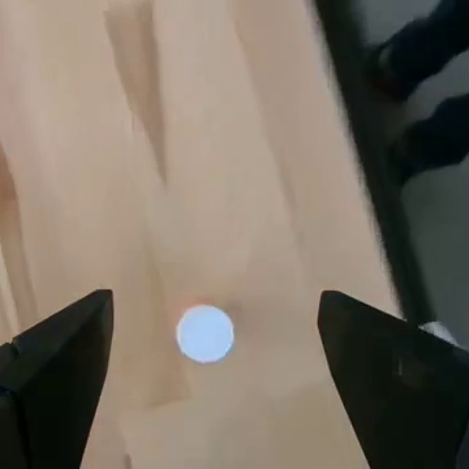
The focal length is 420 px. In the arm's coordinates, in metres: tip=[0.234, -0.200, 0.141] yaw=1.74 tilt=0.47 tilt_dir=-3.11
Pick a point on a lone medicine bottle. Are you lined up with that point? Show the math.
Lone medicine bottle: pixel (205, 334)
Where the gripper would land: (185, 298)
Error right in the picture ≈ 0.005 m
Error up in the picture ≈ -0.016 m
Picture right, in the arm's axes = (cos(yaw), sin(yaw)) = (cos(1.74), sin(1.74)) = (-0.168, 0.986)
Picture up, in the arm's axes = (-sin(yaw), cos(yaw)) = (-0.986, -0.168)
Move = error right · picture right + error up · picture up = 0.005 · (-0.168, 0.986) + (-0.016) · (-0.986, -0.168) = (0.015, 0.008) m
Target = tip + move = (0.234, -0.200) + (0.015, 0.008) = (0.249, -0.192) m
Distance to move = √(0.015² + 0.008²) = 0.017 m
Lined up (within 0.02 m)? 0.017 < 0.02, so yes
